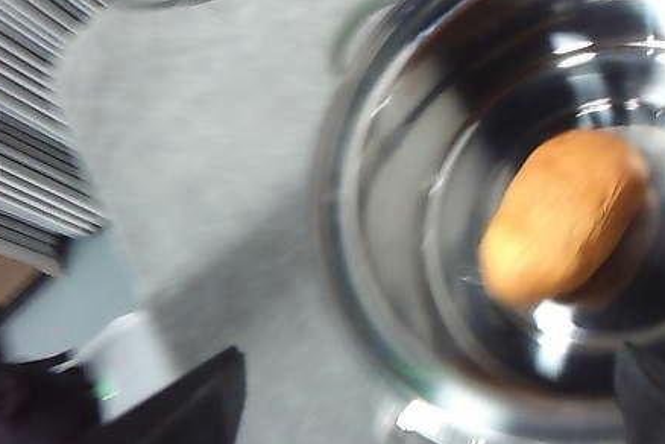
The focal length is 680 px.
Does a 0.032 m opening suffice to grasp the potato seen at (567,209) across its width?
no
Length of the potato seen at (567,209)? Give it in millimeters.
90 mm
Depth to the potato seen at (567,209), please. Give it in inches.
11.8 in
